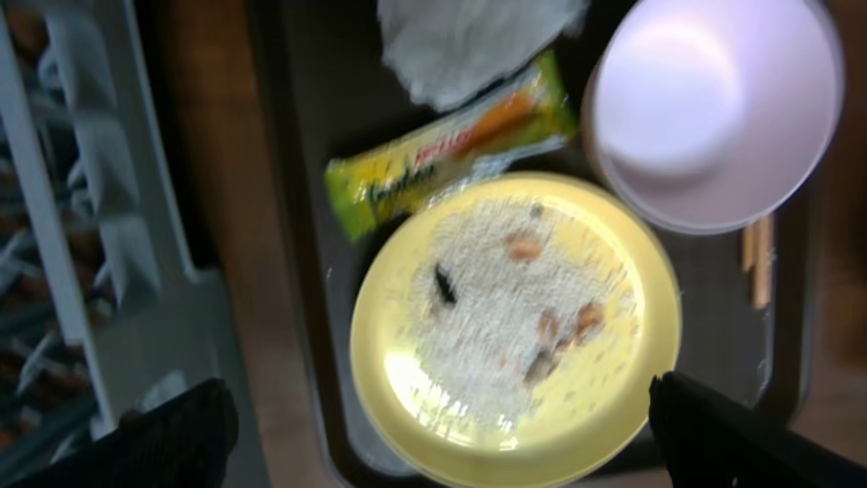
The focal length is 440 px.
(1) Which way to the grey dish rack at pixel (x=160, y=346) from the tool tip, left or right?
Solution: Left
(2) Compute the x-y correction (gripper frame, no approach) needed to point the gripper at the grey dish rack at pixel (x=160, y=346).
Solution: Left: 119 mm, down: 51 mm
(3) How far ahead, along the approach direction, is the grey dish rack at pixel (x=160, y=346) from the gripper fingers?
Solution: 80 mm
